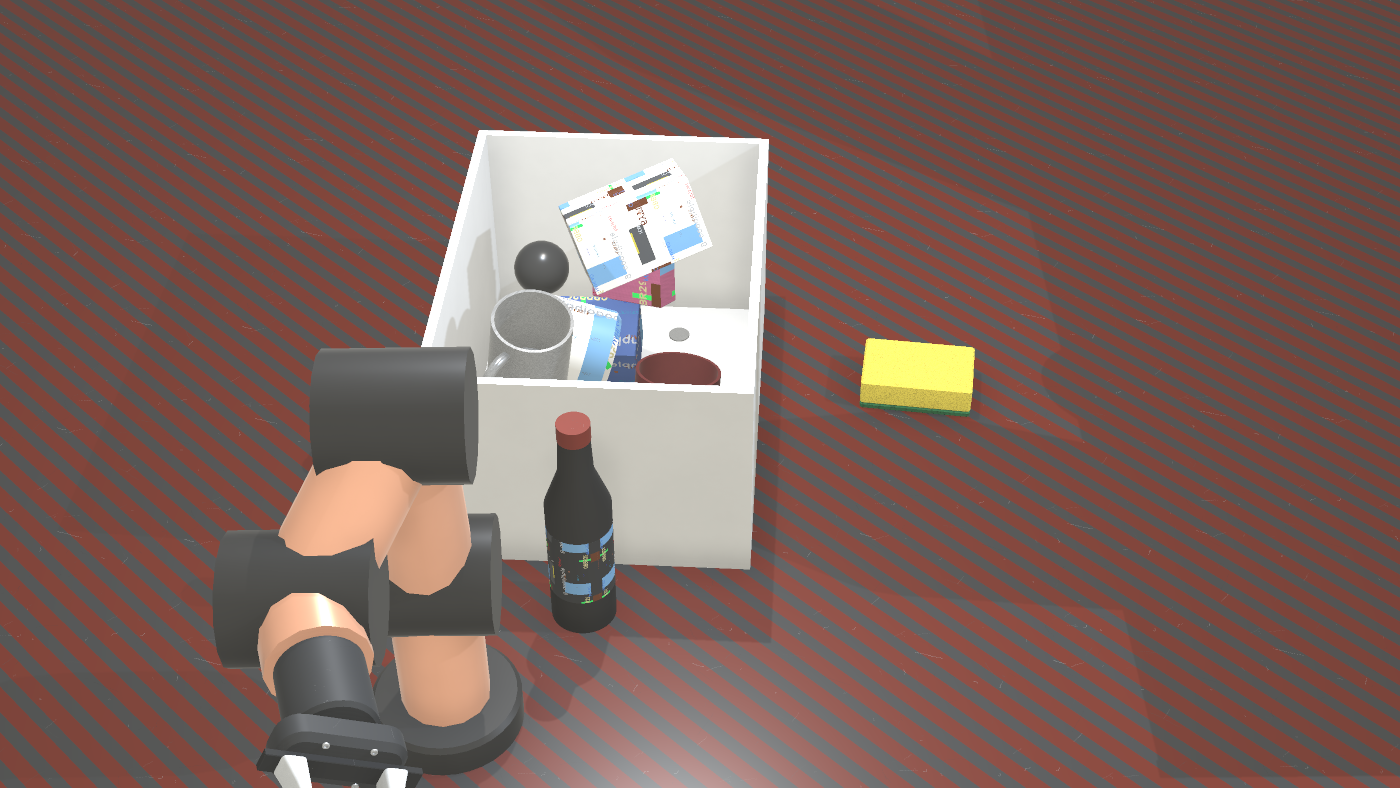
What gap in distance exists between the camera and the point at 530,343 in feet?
6.05

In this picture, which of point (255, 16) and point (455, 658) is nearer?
point (455, 658)

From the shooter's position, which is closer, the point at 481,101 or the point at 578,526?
the point at 578,526

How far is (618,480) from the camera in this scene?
1.74m

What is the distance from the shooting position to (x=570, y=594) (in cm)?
171.7

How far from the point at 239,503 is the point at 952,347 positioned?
743mm

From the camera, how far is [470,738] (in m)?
1.61

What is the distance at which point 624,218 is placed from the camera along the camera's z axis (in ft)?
6.01

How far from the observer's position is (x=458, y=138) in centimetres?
236.6

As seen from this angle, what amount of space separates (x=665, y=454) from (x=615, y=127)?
0.77 metres

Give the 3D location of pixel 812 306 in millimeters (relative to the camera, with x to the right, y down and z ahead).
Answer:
(124, -97, 2111)

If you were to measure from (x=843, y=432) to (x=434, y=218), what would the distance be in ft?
1.94

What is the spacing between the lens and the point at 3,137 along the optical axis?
2.37 meters

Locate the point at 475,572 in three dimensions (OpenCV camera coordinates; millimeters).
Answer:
(-177, 141, 1509)

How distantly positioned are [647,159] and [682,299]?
0.19 metres

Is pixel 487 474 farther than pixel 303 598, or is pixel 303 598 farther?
pixel 487 474

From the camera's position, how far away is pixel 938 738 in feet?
5.44
